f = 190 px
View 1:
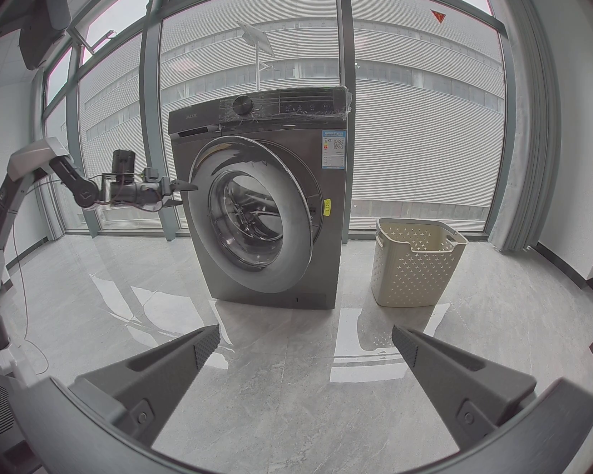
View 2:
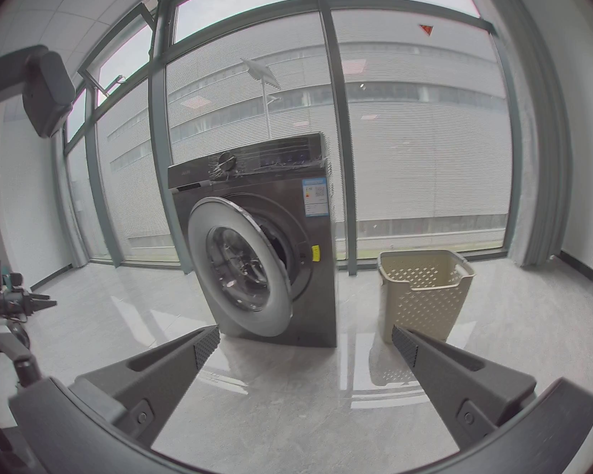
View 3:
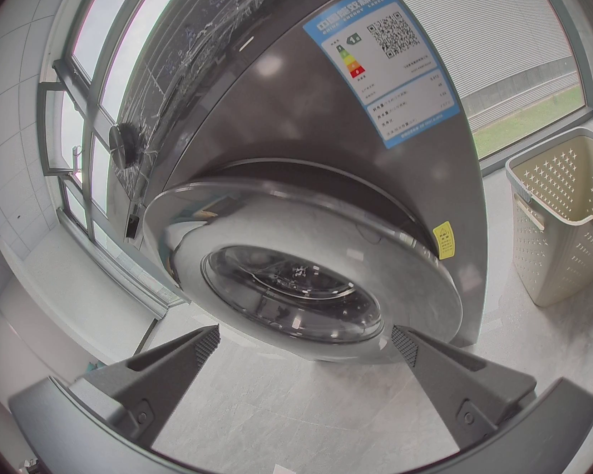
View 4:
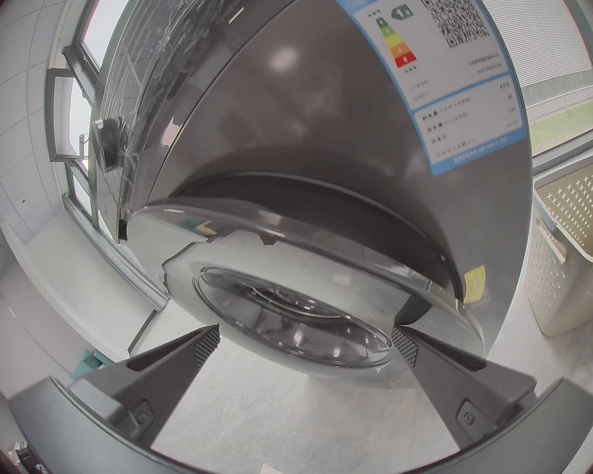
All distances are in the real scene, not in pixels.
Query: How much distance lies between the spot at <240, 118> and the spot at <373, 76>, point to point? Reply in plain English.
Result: Around 7.5cm, point to point.
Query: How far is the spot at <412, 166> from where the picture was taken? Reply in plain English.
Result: Looks like 8.6cm.
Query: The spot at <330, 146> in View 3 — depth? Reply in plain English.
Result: 13.5cm from the camera.
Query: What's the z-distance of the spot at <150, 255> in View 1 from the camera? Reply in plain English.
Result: Depth: 124.2cm.
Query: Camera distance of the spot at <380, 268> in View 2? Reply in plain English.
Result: I'd estimate 67.1cm.
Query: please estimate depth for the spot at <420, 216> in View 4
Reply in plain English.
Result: It's about 10.4cm away.
